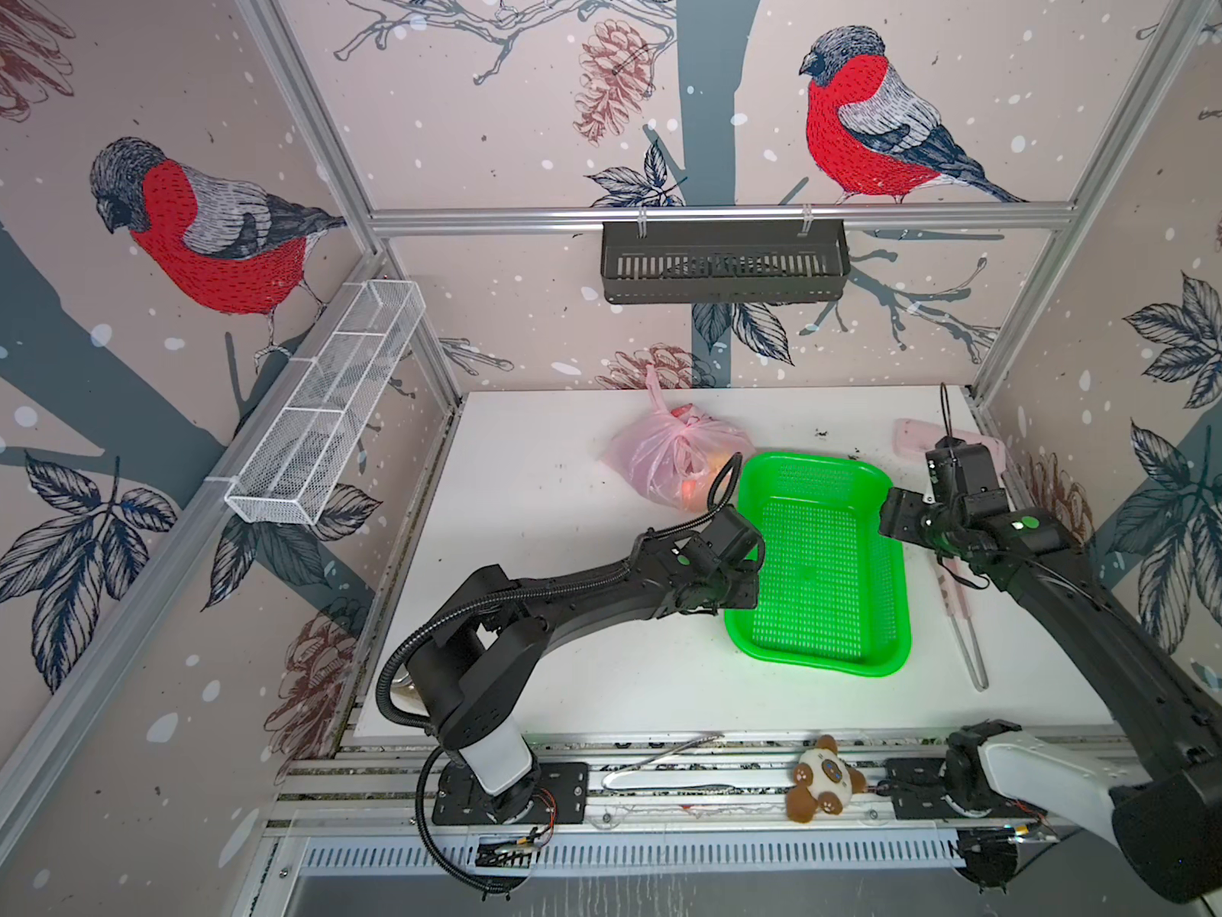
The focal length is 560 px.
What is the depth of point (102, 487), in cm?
54.3
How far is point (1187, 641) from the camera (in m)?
0.753
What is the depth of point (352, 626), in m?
0.925
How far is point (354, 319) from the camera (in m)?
0.898
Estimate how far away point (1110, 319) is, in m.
0.888
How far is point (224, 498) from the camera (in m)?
0.633
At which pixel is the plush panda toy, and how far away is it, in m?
(823, 779), 0.729 m
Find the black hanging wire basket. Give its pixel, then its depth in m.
(642, 262), 0.974 m
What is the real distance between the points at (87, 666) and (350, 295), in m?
0.592
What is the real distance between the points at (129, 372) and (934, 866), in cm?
108.2
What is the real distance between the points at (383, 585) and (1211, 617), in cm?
126.0
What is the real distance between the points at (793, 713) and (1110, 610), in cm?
47.3
